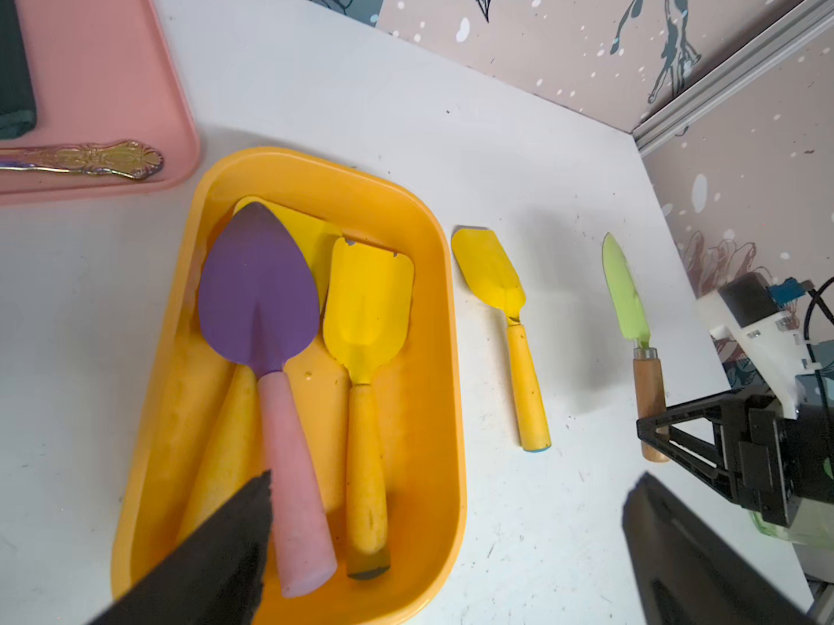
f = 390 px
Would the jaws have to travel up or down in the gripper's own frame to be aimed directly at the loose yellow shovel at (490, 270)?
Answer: down
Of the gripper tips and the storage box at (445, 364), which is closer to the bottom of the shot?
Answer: the gripper tips
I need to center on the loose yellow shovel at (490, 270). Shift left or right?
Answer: right
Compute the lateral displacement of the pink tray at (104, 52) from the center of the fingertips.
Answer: left by 24.3 centimetres
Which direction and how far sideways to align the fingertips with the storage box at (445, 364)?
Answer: left by 0.5 centimetres
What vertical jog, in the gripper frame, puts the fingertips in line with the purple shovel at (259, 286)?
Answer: down by 3.3 centimetres
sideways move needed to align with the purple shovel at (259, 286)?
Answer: left by 12.4 centimetres
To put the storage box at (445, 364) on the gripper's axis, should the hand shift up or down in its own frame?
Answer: down
